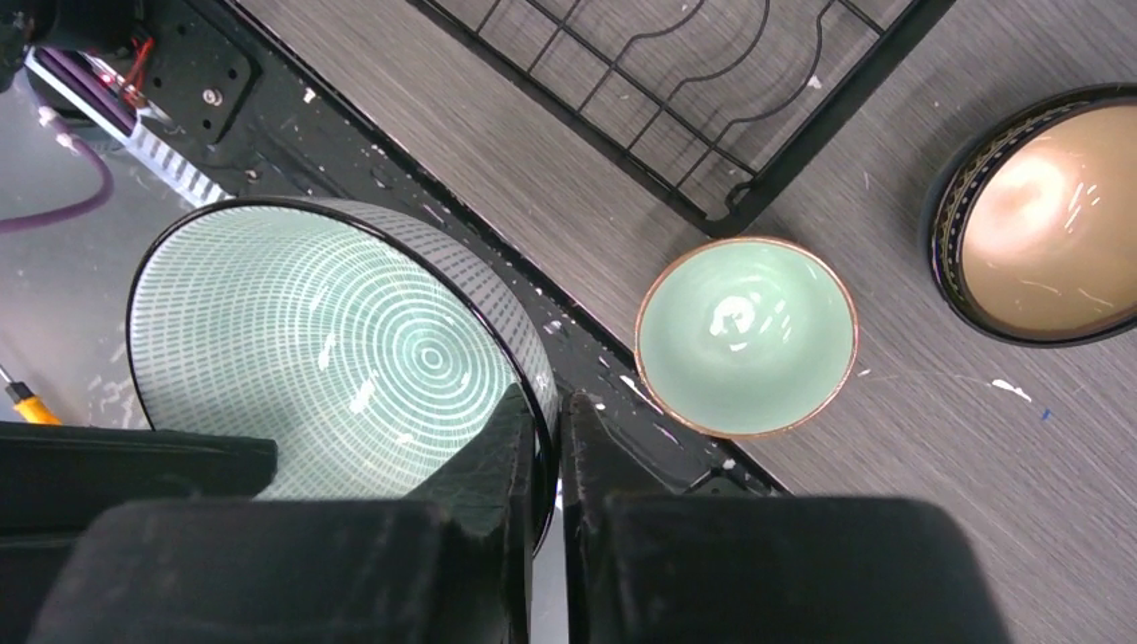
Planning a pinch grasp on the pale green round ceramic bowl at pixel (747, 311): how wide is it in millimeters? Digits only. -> 118
